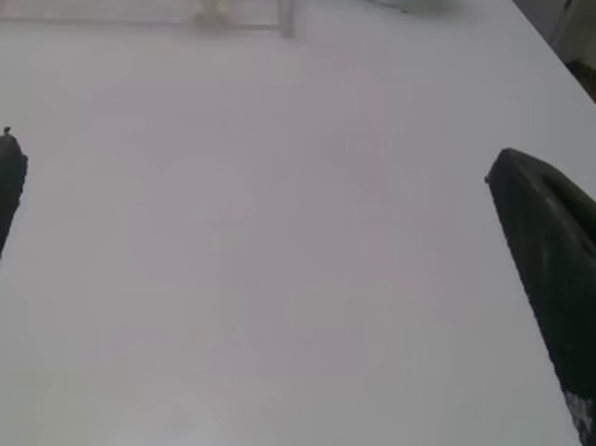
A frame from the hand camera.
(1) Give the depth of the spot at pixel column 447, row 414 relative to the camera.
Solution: ~25.3 cm
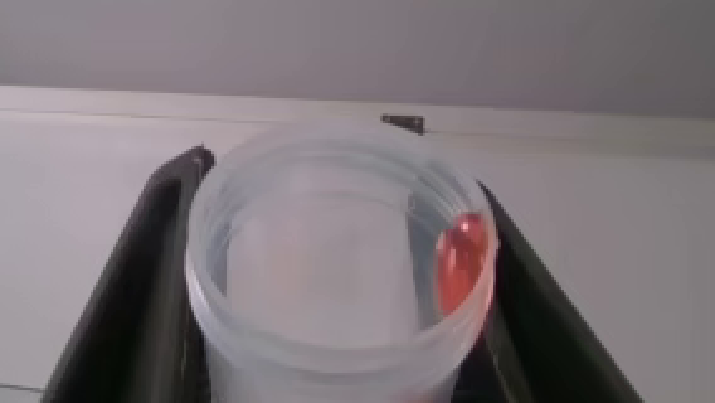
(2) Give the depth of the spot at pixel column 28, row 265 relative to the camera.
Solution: ~94.4 cm
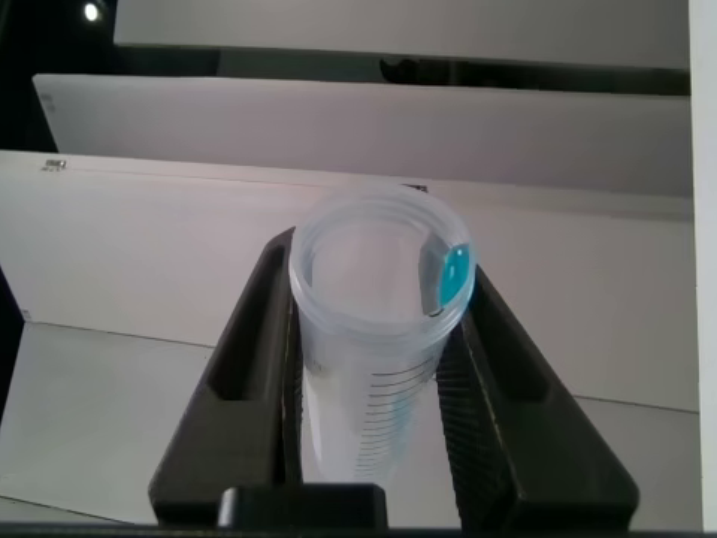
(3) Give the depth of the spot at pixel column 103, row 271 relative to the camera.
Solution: ~100.1 cm
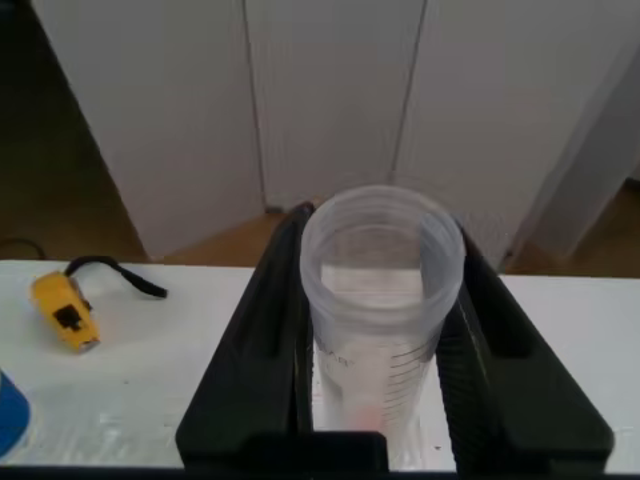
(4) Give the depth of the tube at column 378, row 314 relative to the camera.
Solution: ~8.5 cm
